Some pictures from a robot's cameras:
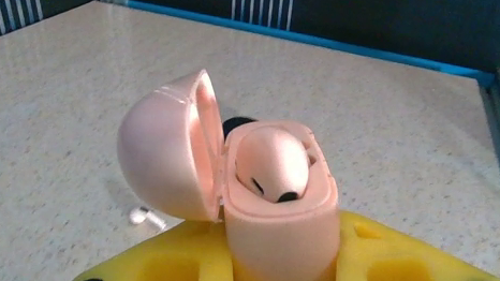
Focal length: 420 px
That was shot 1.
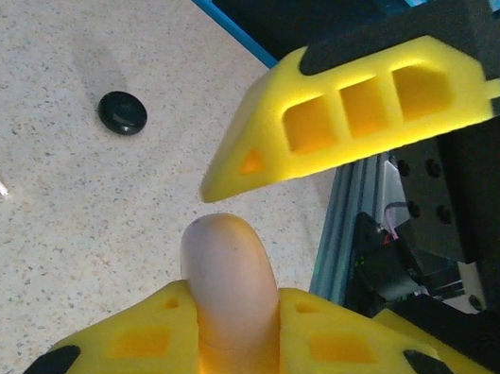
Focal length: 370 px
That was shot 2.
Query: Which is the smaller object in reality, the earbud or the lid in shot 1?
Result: earbud
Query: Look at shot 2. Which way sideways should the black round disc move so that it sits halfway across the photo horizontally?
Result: right
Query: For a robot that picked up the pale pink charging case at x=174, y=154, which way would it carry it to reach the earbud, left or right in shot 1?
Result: right
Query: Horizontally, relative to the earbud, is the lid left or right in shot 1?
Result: left
